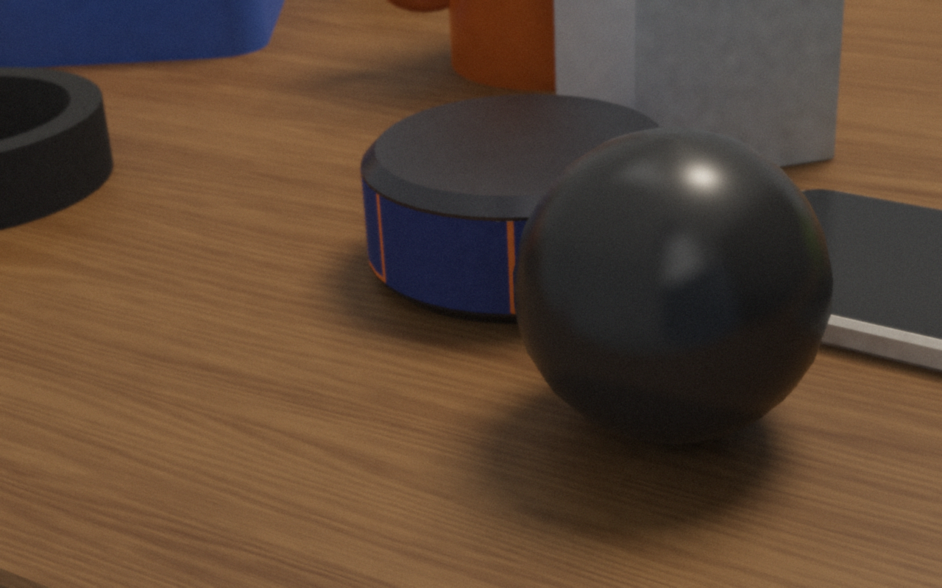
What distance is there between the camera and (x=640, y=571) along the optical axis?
0.279 meters

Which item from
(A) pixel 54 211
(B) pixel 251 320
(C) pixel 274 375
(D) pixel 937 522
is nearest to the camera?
(D) pixel 937 522

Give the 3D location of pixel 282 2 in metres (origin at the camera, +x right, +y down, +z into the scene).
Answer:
(-0.085, -0.131, 0.663)

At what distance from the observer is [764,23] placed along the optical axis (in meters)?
0.436

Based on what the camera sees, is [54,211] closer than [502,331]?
No

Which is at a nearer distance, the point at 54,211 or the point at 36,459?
the point at 36,459

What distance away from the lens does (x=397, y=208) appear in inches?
14.52

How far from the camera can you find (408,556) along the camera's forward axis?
28.7cm

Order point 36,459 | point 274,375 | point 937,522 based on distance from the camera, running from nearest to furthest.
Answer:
point 937,522, point 36,459, point 274,375

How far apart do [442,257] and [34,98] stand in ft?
0.678

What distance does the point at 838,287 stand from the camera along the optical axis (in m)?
0.364

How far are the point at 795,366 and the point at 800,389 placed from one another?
0.045 meters

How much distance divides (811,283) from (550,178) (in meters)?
0.094

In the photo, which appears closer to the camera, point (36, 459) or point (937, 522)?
point (937, 522)

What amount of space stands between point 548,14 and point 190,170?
14.0 centimetres

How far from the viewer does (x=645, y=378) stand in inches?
11.23

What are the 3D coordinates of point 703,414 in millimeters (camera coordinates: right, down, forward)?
(46, 24, 291)

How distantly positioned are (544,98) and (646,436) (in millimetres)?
148

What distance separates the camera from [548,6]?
20.64 inches

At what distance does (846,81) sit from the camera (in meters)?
0.531

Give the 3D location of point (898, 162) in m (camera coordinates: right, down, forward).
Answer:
(0.133, -0.041, 0.458)

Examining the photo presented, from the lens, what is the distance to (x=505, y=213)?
14.01 inches
